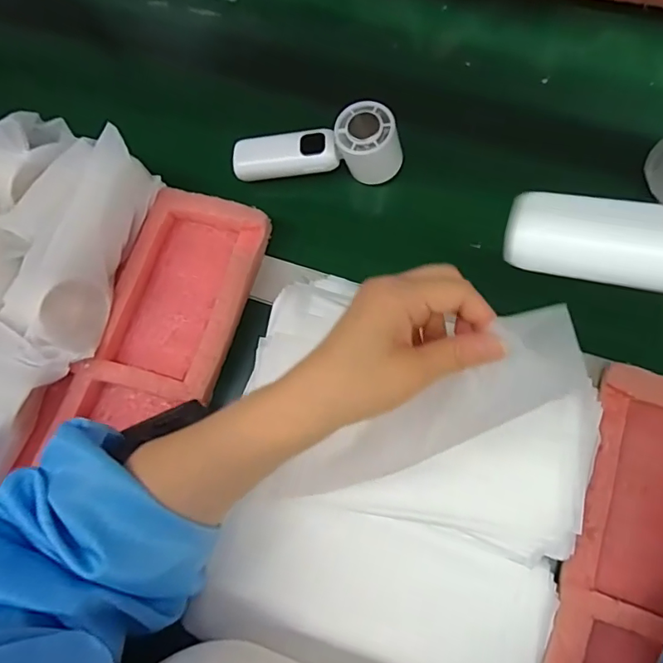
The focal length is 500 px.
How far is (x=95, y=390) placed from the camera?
1.404 ft

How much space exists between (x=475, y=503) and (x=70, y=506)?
0.257 m

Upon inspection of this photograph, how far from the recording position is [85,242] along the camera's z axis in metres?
0.394

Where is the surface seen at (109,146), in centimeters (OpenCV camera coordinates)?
(-17.6, -15.0, 41.0)

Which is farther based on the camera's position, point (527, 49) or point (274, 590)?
point (527, 49)

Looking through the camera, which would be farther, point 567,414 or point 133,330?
point 133,330

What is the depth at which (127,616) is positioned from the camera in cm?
32.7

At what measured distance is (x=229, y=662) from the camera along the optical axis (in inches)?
12.25

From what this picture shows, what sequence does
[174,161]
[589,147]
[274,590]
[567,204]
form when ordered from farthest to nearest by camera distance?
[174,161], [589,147], [274,590], [567,204]

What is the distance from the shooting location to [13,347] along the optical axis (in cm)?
40.2

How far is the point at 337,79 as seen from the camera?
98.4 centimetres

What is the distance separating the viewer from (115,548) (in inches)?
11.90

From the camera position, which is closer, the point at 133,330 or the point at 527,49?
the point at 133,330

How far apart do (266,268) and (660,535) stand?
37.7cm

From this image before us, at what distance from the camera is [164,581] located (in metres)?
0.324

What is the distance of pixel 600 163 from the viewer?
69.4 cm

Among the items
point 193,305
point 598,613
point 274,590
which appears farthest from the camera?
point 193,305

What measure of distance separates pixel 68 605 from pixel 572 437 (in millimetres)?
319

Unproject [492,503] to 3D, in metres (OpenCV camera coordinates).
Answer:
(0.115, 0.120, 0.360)

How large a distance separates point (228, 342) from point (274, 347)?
48 mm

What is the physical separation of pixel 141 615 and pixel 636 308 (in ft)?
1.187

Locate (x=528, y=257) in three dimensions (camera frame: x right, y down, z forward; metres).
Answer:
(0.083, -0.032, 0.202)

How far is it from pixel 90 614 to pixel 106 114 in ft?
2.816
